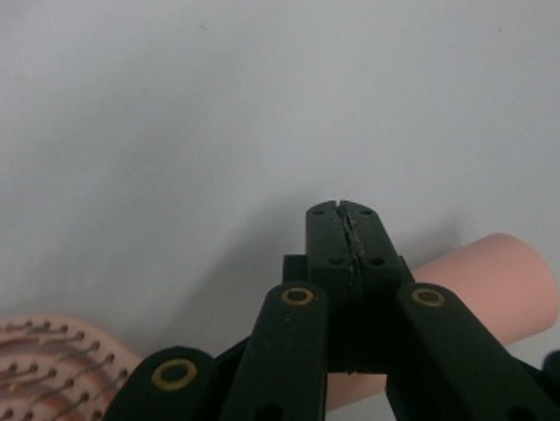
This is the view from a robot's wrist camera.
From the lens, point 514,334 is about 3.7 inches away.
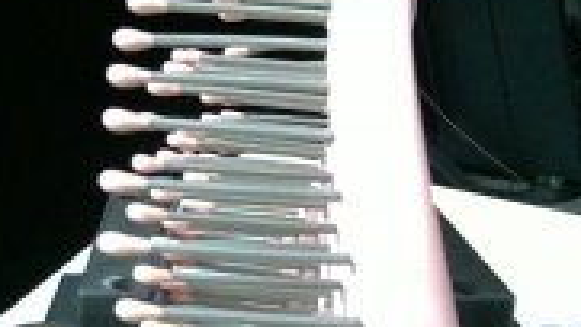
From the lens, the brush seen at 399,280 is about 2.8 inches away.
